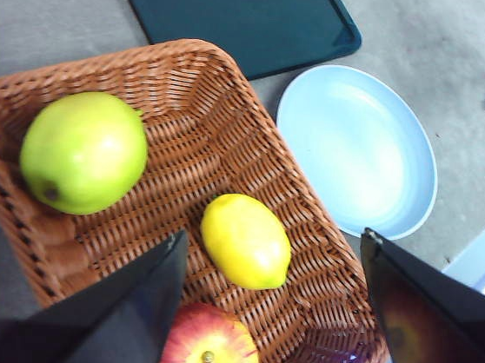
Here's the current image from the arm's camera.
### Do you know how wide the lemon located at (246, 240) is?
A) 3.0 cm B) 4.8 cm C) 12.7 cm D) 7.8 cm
D)

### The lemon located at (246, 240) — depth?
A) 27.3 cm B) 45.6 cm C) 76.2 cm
A)

